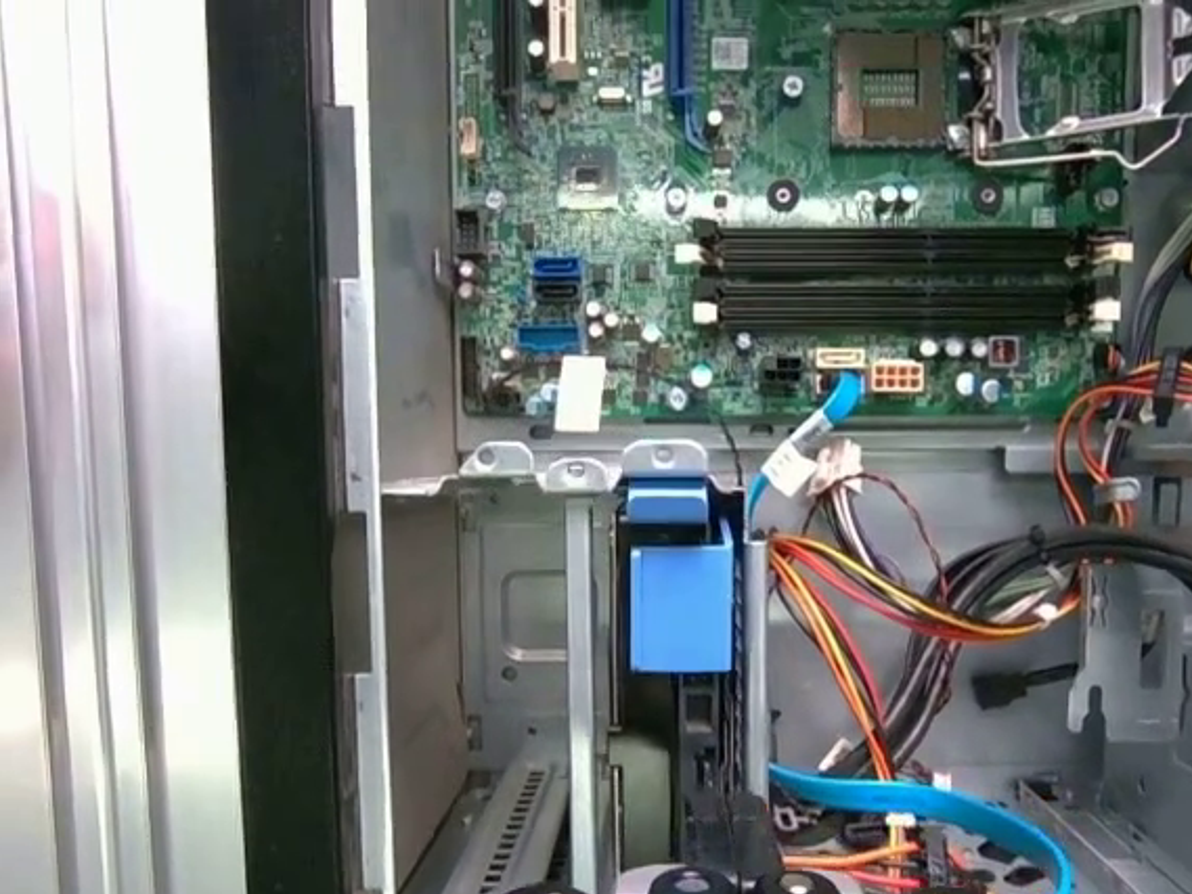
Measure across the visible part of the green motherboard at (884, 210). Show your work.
Real size ≈ 24.7 cm
Endpoints: (455, 210), (1121, 210)
Apparent size = 1121 - 455 = 666 px
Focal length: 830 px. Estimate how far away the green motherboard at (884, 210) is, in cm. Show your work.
Depth = focal length × real size / apparent size = 830 × 24.7 / 666 = 30.8 cm
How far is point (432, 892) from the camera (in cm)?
23.6
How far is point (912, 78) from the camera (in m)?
0.30
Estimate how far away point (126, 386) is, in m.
0.33
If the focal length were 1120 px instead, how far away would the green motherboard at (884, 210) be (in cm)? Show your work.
Depth = focal length × real size / apparent size = 1120 × 24.7 / 666 = 41.5 cm
